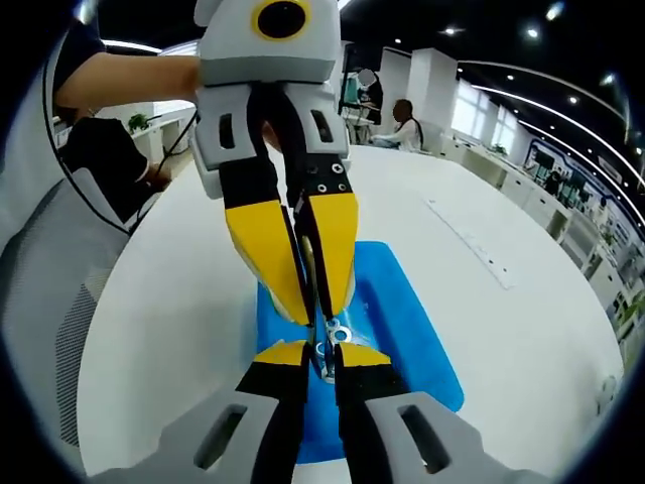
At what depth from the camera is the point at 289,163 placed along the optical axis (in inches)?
3.76

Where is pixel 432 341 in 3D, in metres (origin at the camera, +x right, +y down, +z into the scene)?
(0.078, 0.068, 0.128)

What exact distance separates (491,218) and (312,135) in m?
0.561

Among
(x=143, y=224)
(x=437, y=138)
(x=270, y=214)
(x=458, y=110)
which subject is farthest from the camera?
(x=458, y=110)

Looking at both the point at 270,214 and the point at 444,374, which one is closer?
the point at 270,214

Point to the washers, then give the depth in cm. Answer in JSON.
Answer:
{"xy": [340, 334], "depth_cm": 18.0}

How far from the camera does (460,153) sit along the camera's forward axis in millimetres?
2392

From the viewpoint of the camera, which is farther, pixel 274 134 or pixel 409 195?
pixel 409 195

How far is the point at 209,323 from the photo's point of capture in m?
0.172

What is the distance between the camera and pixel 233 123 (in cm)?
8.1

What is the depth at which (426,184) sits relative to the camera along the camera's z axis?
53.0cm

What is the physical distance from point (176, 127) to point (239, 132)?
4.102m

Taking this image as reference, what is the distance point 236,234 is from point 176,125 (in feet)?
13.568

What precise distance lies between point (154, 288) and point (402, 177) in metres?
0.589

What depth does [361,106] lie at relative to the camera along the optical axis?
1.567 metres

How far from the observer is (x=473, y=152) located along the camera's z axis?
218.6cm

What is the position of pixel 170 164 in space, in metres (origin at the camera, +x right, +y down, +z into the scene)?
(-2.454, -1.308, 2.579)

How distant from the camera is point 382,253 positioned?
205 millimetres
